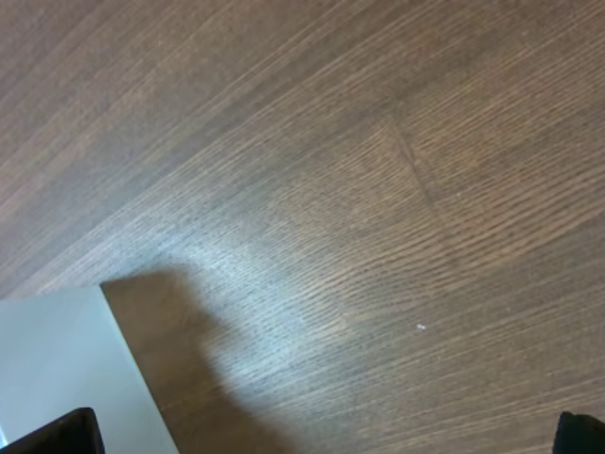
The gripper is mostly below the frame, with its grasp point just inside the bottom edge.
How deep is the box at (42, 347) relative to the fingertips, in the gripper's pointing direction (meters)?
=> Looks like 0.171 m.
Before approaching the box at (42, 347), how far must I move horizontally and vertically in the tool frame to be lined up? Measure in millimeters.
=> Move 187 mm to the left and 100 mm down.
